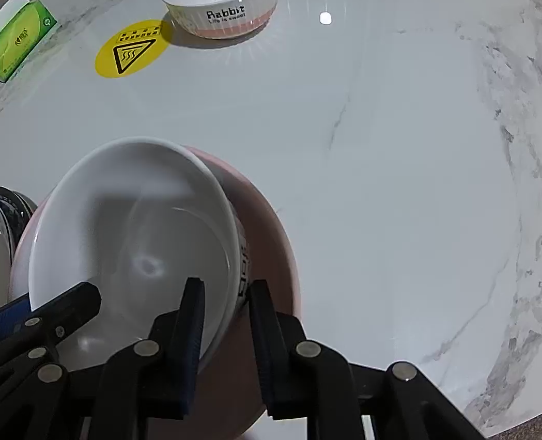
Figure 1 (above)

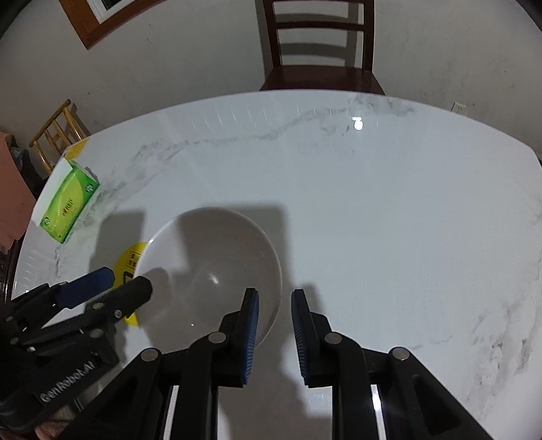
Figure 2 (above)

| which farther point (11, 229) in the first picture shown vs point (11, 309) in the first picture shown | point (11, 229) in the first picture shown |
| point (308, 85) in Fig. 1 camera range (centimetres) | 24 |
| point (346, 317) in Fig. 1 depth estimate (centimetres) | 19 |
